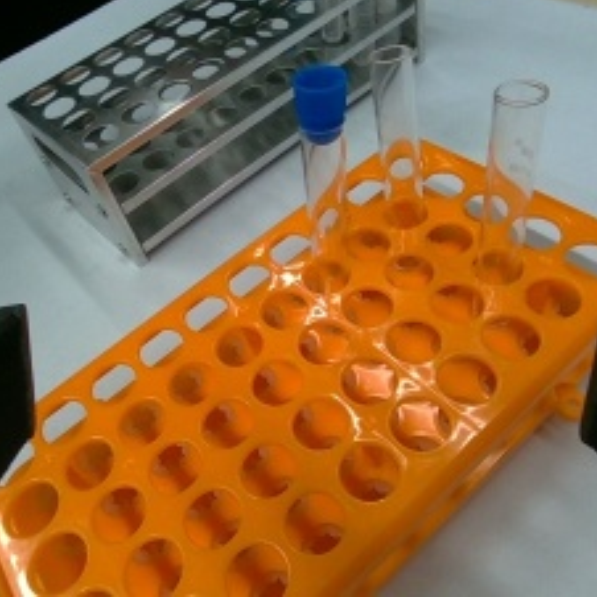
What gripper opening do I need for the blue-capped tube at 320,83?
14 mm.
Estimate depth: the blue-capped tube at 320,83.
a) 373 mm b) 254 mm c) 173 mm
c
The metal rack at 159,120 or the orange rack at 270,442, which one's closer?
a) the orange rack b) the metal rack
a
how far apart the metal rack at 159,120 and the orange rack at 270,442
a) 172 mm b) 368 mm c) 787 mm
a
